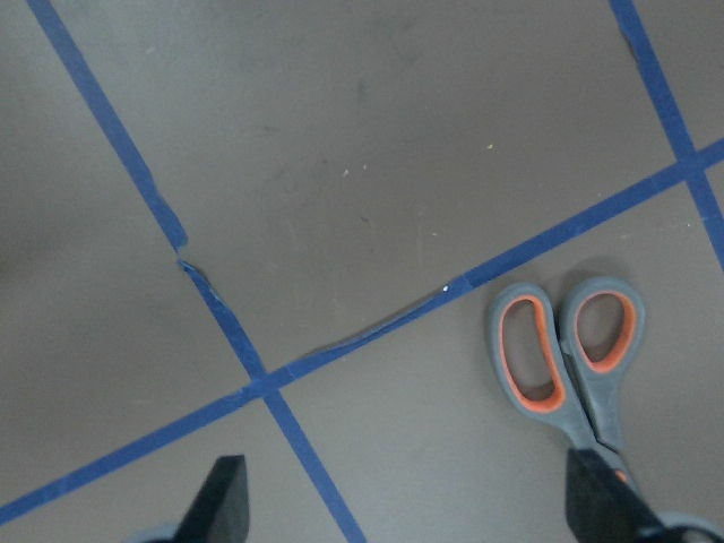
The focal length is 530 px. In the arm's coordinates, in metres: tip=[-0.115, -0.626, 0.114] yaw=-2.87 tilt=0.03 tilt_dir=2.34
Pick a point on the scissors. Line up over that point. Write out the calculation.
Scissors: pixel (582, 404)
Where the gripper would land: (386, 356)
Offset right in the picture ≈ 0.103 m
Offset up in the picture ≈ -0.030 m
Picture right, in the arm's axes = (cos(yaw), sin(yaw)) = (cos(-2.87), sin(-2.87)) = (-0.963, -0.268)
Picture up, in the arm's axes = (-sin(yaw), cos(yaw)) = (0.268, -0.963)
Move = offset right × picture right + offset up × picture up = 0.103 × (-0.963, -0.268) + (-0.030) × (0.268, -0.963) = (-0.107, 0.001) m
New position = tip + move = (-0.115, -0.626) + (-0.107, 0.001) = (-0.222, -0.625) m
Distance to move = √((-0.107)² + 0.001²) = 0.107 m
Already lined up (within 0.02 m)? 0.107 ≥ 0.02, so no
